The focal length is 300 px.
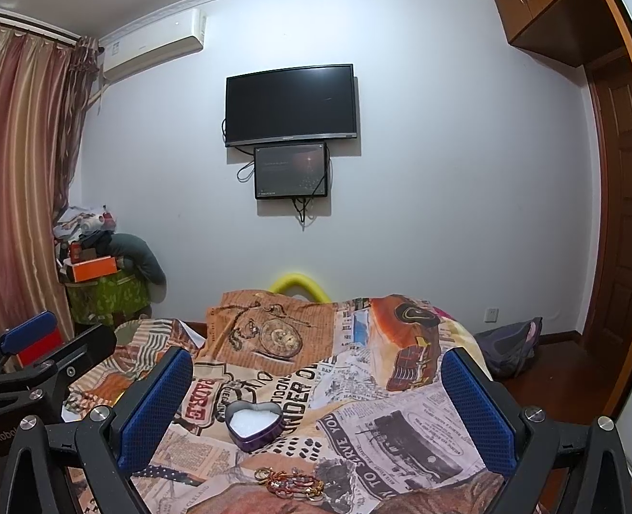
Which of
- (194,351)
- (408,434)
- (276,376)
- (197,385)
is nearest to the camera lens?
(408,434)

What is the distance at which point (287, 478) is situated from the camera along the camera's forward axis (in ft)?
0.964

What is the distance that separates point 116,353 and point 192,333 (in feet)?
1.165

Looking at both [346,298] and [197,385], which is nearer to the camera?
[197,385]

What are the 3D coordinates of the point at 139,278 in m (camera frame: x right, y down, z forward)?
(-1.153, 0.131, 1.697)

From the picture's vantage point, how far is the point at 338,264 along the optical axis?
1660 millimetres

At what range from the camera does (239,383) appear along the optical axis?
617mm

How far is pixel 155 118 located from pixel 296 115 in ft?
3.247

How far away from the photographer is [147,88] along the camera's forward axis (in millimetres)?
1581

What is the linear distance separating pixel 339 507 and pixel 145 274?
1.832 meters

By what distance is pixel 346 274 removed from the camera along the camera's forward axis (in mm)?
1666

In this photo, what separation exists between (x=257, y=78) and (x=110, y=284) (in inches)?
57.24

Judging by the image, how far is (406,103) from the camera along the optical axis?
144.5 cm

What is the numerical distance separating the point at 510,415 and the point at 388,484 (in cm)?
30.8

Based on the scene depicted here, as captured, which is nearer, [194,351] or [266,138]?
[194,351]

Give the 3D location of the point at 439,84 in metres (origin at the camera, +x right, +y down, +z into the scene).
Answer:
(0.712, -0.998, 1.395)

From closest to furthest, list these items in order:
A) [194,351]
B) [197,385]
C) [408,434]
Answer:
[408,434] → [197,385] → [194,351]

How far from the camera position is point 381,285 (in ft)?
5.424

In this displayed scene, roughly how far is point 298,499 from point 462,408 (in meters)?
0.282

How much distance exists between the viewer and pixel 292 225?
164.8cm

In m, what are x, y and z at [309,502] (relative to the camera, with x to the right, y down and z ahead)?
(-0.006, 0.276, 0.249)

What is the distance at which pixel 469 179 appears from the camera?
58.26 inches
